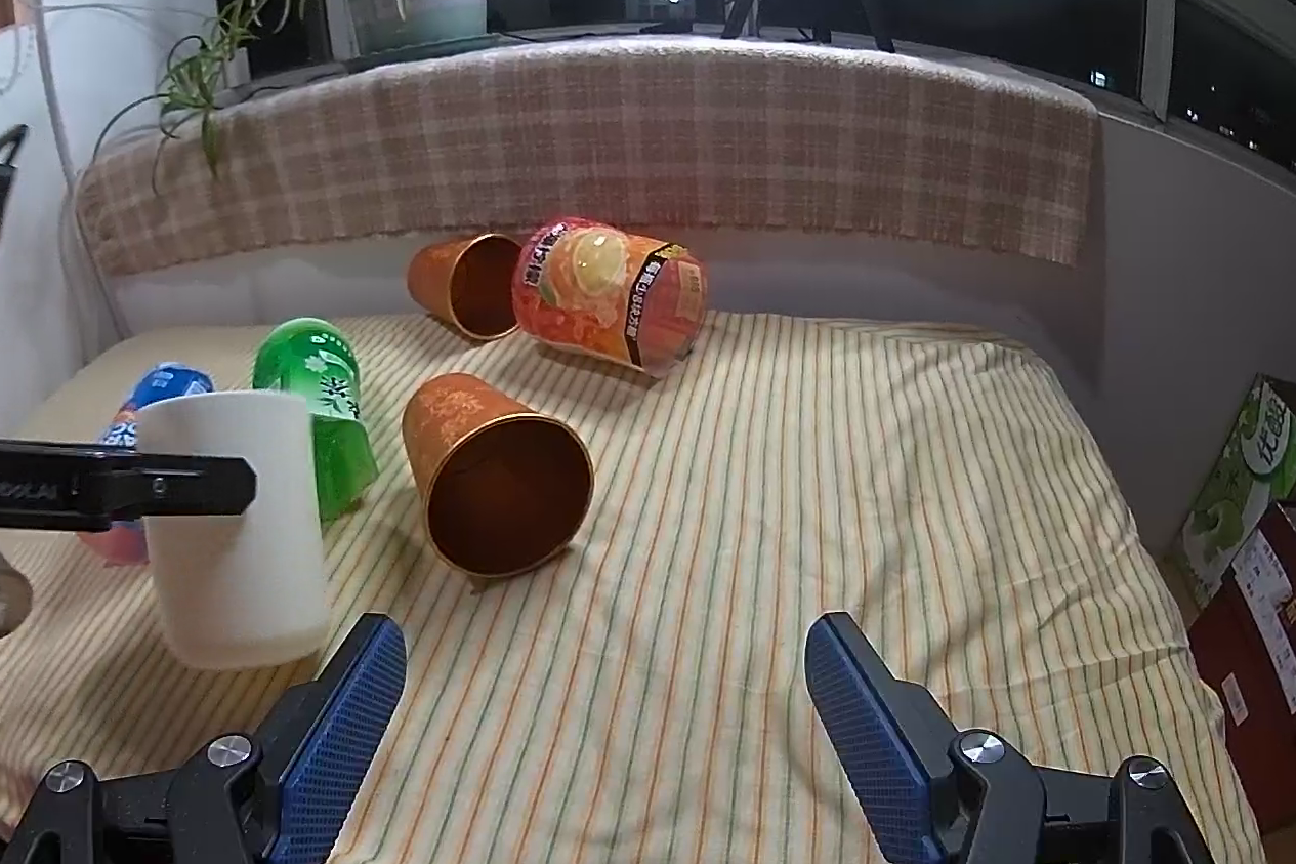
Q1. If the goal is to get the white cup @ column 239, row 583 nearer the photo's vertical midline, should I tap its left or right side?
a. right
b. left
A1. b.

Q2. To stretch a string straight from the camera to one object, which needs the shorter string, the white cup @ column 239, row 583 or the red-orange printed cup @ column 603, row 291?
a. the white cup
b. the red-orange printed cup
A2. a.

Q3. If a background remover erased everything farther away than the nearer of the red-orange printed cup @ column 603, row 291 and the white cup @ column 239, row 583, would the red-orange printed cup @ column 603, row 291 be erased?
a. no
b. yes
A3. b.

